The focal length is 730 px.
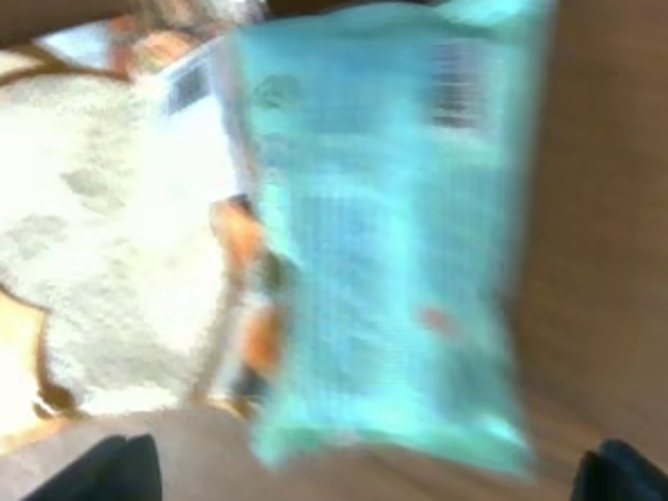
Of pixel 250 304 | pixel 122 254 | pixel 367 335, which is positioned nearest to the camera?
pixel 367 335

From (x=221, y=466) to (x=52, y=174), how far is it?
123mm

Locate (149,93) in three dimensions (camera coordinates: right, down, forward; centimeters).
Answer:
(-6.3, -5.4, 24.8)

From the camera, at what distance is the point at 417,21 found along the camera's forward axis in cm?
19.0

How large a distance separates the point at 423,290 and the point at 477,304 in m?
0.02

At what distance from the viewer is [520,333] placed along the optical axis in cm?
21.1

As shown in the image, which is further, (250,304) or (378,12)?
(250,304)

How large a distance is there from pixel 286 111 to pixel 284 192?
0.068ft

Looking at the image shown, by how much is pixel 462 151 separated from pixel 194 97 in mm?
95

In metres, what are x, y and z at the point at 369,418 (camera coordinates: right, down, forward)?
(0.009, 0.042, 0.185)

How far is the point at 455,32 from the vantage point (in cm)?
18.6

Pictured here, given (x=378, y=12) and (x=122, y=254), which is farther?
(x=122, y=254)

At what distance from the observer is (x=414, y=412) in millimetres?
187

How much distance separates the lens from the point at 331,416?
0.18 metres

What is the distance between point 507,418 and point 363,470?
66mm

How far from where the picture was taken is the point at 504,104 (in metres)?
0.18

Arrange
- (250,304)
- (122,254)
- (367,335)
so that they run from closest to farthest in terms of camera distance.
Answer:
(367,335) < (250,304) < (122,254)

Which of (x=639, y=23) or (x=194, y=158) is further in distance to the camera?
(x=194, y=158)

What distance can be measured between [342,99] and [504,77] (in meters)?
0.04

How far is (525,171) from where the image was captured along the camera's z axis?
8.02 inches

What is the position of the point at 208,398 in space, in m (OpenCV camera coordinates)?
(-0.039, 0.046, 0.233)

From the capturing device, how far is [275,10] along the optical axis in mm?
231

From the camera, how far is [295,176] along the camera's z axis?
183mm
